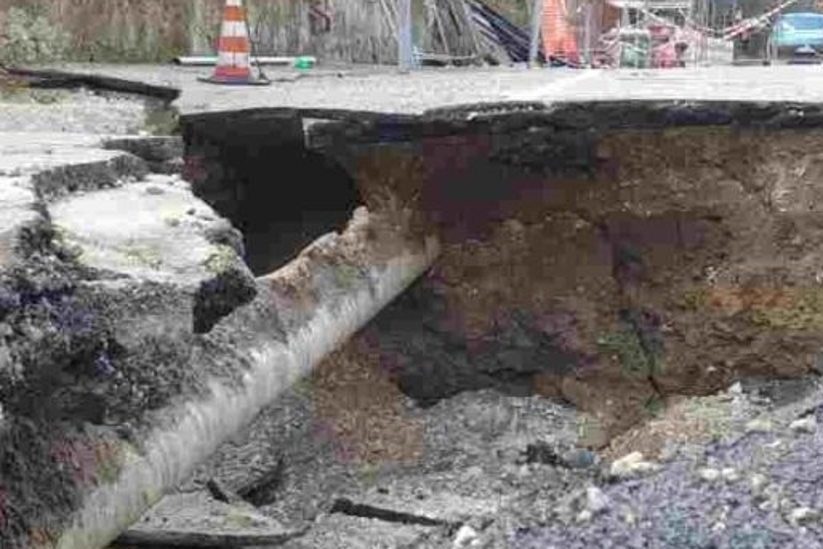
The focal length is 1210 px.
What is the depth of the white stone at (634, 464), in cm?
259.4
